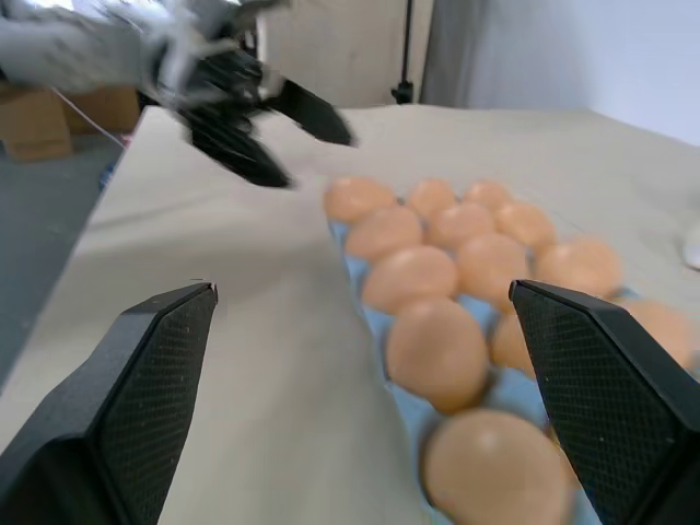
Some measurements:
the surface at (429, 430) depth from viewpoint - 159 mm
the surface at (330, 370) depth from viewpoint - 219 mm
the surface at (279, 400) depth from viewpoint - 200 mm
the surface at (443, 268) depth from viewpoint - 222 mm
the surface at (645, 229) depth from viewpoint - 382 mm
the surface at (618, 477) depth from viewpoint - 66 mm
the surface at (370, 334) distance from viewpoint - 246 mm
direct distance the surface at (330, 370)–the surface at (618, 477) - 162 mm
